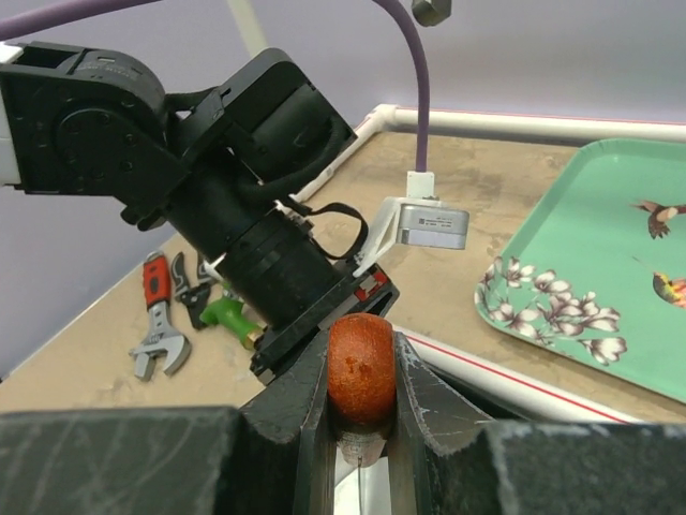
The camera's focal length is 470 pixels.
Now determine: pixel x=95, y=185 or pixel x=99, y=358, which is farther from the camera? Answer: Given pixel x=95, y=185 and pixel x=99, y=358, the farther one from the lens is pixel x=99, y=358.
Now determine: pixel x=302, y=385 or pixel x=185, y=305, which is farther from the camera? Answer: Given pixel x=302, y=385 and pixel x=185, y=305, the farther one from the lens is pixel x=185, y=305.
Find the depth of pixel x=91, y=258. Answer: The distance between the lens and pixel x=91, y=258 is 72.8 cm.
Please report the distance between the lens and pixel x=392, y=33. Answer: The distance from the camera to pixel x=392, y=33 is 67.7 cm.
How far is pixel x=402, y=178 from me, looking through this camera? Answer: Pixel x=402, y=178 lies at roughly 64.8 cm from the camera.
